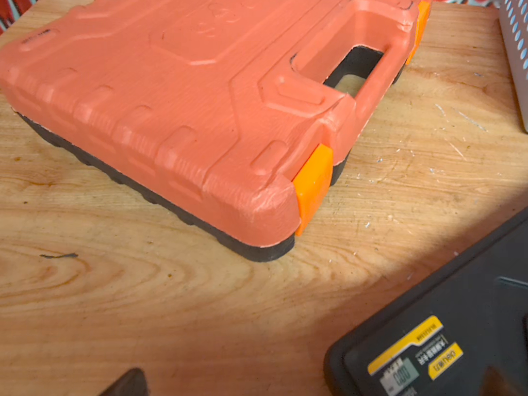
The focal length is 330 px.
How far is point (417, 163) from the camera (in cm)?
22.5
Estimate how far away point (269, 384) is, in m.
0.14
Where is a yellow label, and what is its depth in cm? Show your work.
Position in the image: (430, 325)
Edge pixels: (369, 374), (439, 320)
Span in the image = sqrt((439 - 369)^2 + (374 - 320)^2) = 88 px
True span ≈ 3.9 cm
Distance = focal length * true span / span in the image = 330 * 3.9 / 88 = 14.6 cm
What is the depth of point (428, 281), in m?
0.15
